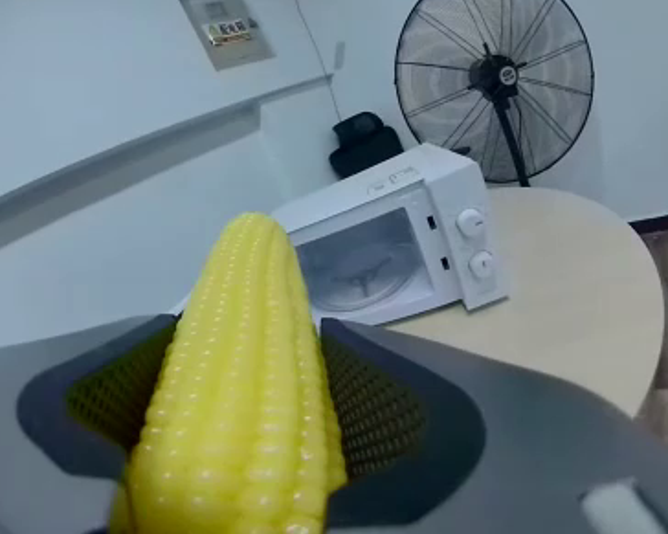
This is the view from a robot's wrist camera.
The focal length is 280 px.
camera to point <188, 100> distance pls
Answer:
96.4 cm.
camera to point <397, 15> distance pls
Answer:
117.2 cm.
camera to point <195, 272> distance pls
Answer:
122.2 cm.
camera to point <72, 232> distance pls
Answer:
82.0 cm.
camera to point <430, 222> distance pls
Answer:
46.8 cm.
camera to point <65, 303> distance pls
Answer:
83.3 cm.
